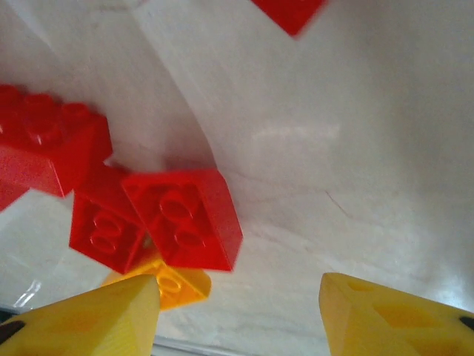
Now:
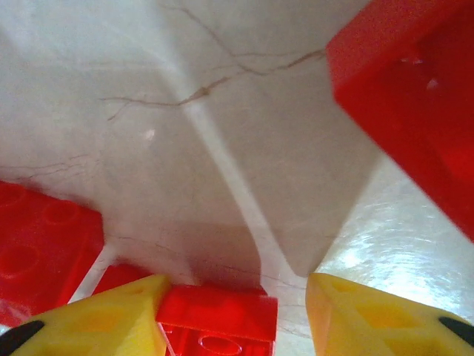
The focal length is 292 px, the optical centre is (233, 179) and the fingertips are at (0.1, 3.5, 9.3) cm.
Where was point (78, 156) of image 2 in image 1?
[77, 64]
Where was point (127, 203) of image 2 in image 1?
[116, 104]
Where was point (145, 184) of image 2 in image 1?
[124, 83]
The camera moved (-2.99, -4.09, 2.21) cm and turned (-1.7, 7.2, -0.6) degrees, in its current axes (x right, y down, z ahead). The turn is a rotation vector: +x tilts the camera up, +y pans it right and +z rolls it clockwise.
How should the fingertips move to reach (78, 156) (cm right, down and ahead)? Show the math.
Match in image 1: (77, 64)
Lens distortion: small
Corrected for the turn = (77, 64) rotated by (1.7, -7.2, 0.6) degrees = (25, 42)
Parallax in y = 42 − 156 = -114 px
Pixels from centre = 42 − 179 = -137 px
Depth = (focal length × move down − pixels from centre × move ahead) ÷ parallax = (292 × (-4.09) − (-137) × 2.21) ÷ (-114) = (-1194.28 − (-302.77)) ÷ (-114) = -891.51 ÷ (-114) = 7.8 cm
Right of the camera = (x − centre x) × depth ÷ focal length = (78 − 233) × 7.8 ÷ 292 = -4.1 cm
Down from the camera = (y − centre y) × depth ÷ focal length = (156 − 179) × 7.8 ÷ 292 = -0.6 cm
Offset = (right, down, depth) − fingertips = (-4.1, -0.6, 7.8) − (0.1, 3.5, 9.3) = (-4.2, -4.1, -1.5) cm
Is that point where the fingertips would close? no
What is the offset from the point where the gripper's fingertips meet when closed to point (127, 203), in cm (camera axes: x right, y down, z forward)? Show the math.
Match in image 1: (116, 104)
Lens distortion: small
Corrected for the turn = (116, 104) rotated by (1.7, -7.2, 0.6) degrees = (71, 88)
Parallax in y = 88 − 203 = -115 px
Pixels from centre = 88 − 179 = -91 px
Depth = (focal length × move down − pixels from centre × move ahead) ÷ parallax = (292 × (-4.09) − (-91) × 2.21) ÷ (-115) = (-1194.28 − (-201.11)) ÷ (-115) = -993.17 ÷ (-115) = 8.6 cm
Right of the camera = (x − centre x) × depth ÷ focal length = (127 − 233) × 8.6 ÷ 292 = -3.1 cm
Down from the camera = (y − centre y) × depth ÷ focal length = (203 − 179) × 8.6 ÷ 292 = 0.7 cm
Offset = (right, down, depth) − fingertips = (-3.1, 0.7, 8.6) − (0.1, 3.5, 9.3) = (-3.2, -2.8, -0.7) cm
Is that point where the fingertips would close? no
